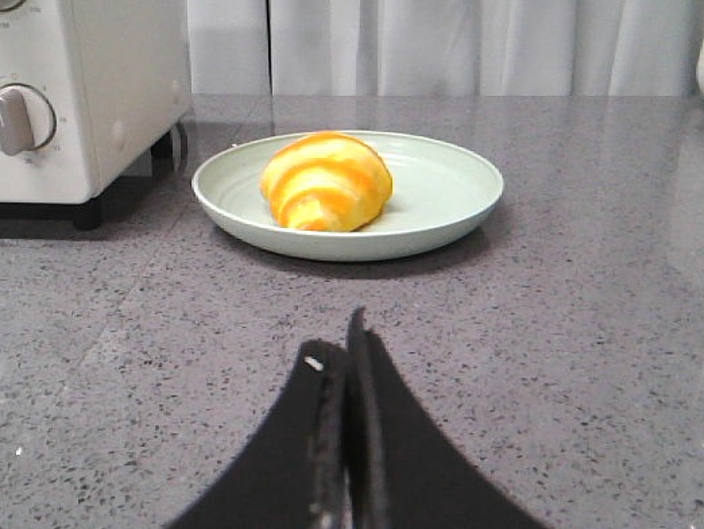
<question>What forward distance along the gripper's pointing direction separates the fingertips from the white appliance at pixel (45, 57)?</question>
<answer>10.1 inches</answer>
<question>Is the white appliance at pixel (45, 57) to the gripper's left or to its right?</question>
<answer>left</answer>
